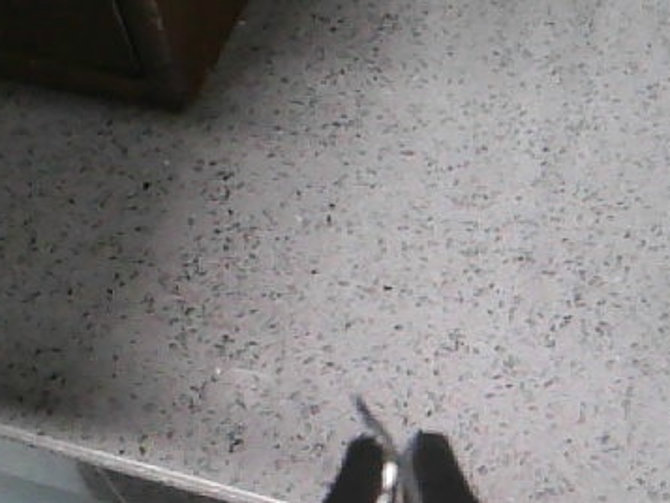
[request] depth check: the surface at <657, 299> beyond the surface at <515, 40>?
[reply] no
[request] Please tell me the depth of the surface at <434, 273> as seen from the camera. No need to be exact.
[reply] 0.28 m.
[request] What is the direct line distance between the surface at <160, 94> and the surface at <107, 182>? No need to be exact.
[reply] My estimate is 0.04 m.
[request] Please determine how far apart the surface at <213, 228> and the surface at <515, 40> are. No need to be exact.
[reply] approx 0.13 m
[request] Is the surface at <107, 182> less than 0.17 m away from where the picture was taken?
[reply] no
